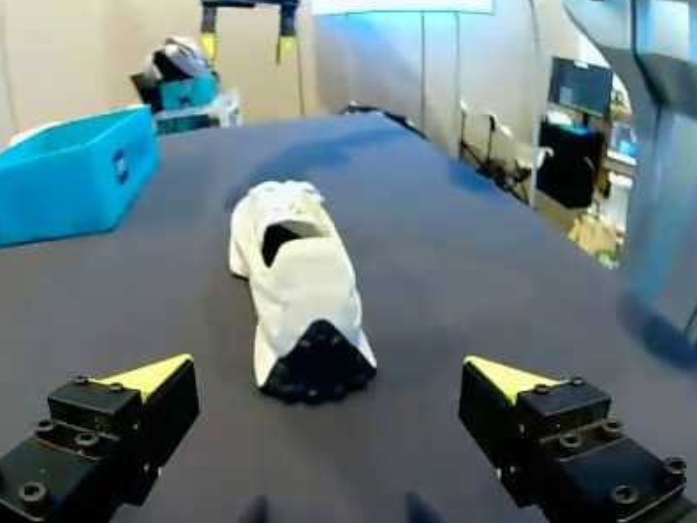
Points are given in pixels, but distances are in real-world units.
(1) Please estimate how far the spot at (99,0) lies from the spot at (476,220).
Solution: 292 centimetres
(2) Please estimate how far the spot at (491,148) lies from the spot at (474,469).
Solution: 222 centimetres
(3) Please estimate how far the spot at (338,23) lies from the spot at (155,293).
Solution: 222 centimetres
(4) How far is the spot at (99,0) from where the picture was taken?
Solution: 172 centimetres
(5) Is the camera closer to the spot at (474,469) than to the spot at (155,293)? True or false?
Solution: true
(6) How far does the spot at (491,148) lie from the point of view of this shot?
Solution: 211 centimetres
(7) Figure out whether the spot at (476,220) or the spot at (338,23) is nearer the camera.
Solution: the spot at (476,220)
